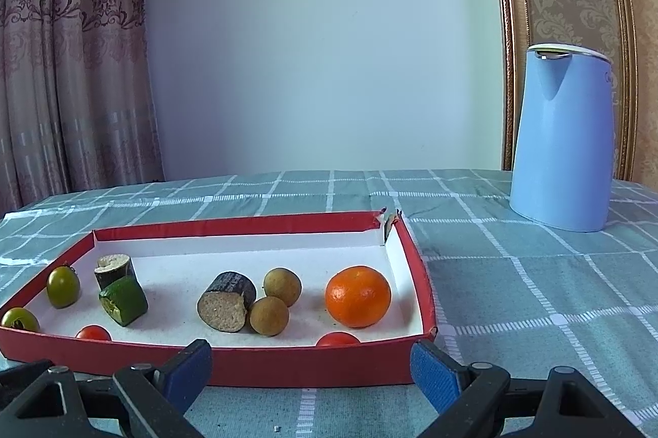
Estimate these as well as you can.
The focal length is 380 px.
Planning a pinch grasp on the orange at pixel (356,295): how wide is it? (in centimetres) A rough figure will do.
4 cm
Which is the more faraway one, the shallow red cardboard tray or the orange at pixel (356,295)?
the orange
